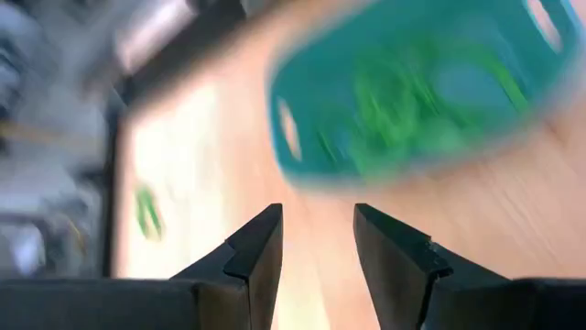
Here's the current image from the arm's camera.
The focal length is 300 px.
The along-axis distance from the fingertips to the teal-green basket near (495,23) works out to 10.0 cm.
Depth-wise, along the approach, the teal basket near (422,81) lies in front of the fingers by 10.3 cm.
Pointing the fingers straight at the teal basket near (422,81) calls for a shift of 7.2 cm to the right and 4.3 cm up.
From the hand's current position, the teal-green basket near (495,23) is to the right.
In the wrist camera image, the vertical offset of the teal-green basket near (495,23) from the gripper's pointing line is 7.7 cm up.
